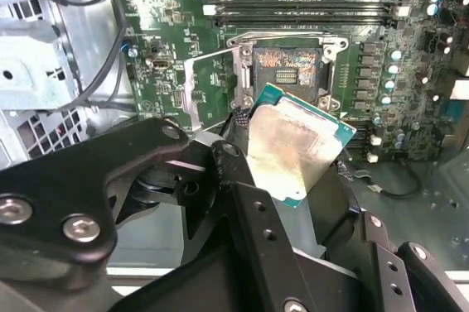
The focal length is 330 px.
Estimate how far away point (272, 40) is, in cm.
27.5
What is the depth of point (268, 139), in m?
0.143
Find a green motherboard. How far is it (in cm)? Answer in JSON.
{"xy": [365, 47], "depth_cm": 27.4}
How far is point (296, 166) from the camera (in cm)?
15.1
